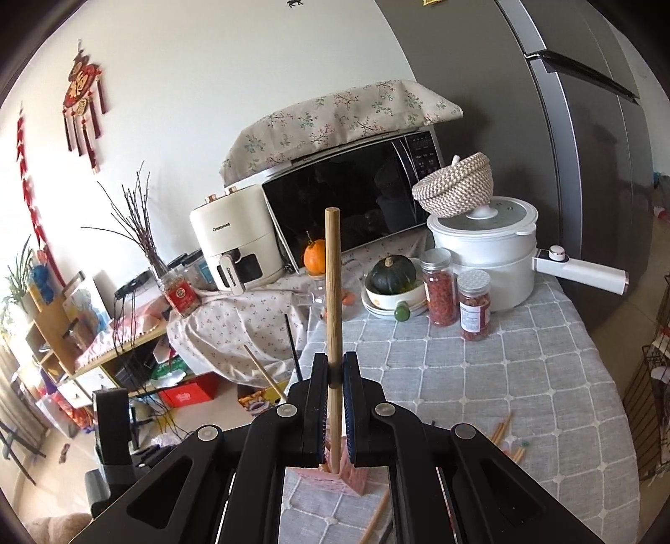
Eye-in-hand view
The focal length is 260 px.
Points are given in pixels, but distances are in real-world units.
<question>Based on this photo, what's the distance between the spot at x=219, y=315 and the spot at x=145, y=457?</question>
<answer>0.564 m.</answer>
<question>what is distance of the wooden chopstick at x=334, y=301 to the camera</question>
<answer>0.124 m.</answer>
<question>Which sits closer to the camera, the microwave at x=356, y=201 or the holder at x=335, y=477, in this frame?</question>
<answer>The holder.</answer>
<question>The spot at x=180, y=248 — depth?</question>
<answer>0.894 m.</answer>
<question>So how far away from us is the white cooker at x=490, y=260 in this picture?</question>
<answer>0.383 m.</answer>
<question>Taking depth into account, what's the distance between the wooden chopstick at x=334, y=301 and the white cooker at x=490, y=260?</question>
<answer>0.375 m.</answer>
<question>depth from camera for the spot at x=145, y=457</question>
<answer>0.175 m.</answer>
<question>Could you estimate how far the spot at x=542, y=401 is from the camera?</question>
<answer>0.260 m.</answer>
